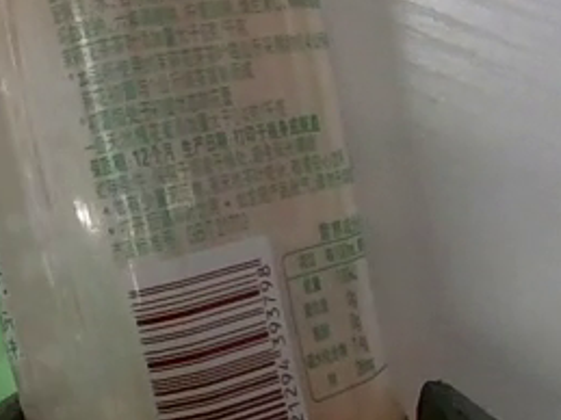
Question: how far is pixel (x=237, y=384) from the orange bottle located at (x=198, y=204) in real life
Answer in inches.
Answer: Around 0.9 in.

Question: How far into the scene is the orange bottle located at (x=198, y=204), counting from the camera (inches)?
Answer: Around 4.2 in.

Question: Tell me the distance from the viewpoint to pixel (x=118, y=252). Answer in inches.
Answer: Around 4.1 in.

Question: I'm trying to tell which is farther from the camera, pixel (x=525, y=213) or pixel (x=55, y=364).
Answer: Pixel (x=525, y=213).

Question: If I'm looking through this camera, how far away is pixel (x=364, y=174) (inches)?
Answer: Around 6.3 in.

